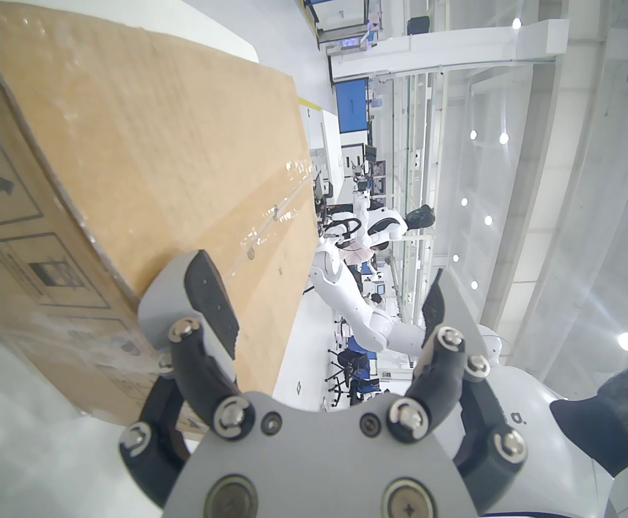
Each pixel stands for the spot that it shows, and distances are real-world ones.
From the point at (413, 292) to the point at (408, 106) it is 4967 mm.
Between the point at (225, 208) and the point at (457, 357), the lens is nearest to the point at (457, 357).
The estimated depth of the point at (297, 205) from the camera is 281 mm.
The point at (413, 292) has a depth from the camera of 6859 mm.
